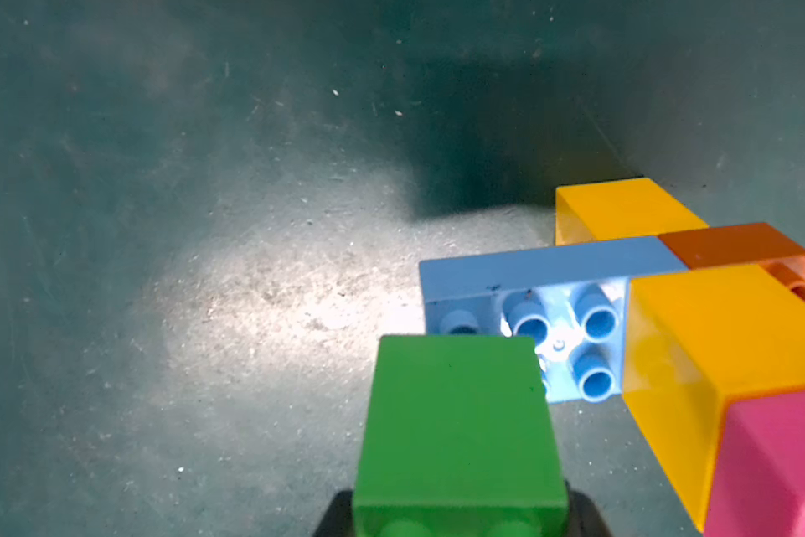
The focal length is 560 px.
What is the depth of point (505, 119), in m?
0.168
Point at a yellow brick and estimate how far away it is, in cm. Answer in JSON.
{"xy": [723, 338], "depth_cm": 11.0}
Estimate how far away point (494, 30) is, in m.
0.159
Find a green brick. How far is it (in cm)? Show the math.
Location: (460, 498)
Edges: (353, 502), (566, 500)
Size in pixels = √((566 − 353)² + (502 − 500)²) = 213 px
True size ≈ 3.1 cm
Distance = focal length × true size ÷ size in pixels = 560 × 3.1 ÷ 213 = 8.2 cm
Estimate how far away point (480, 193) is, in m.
0.175
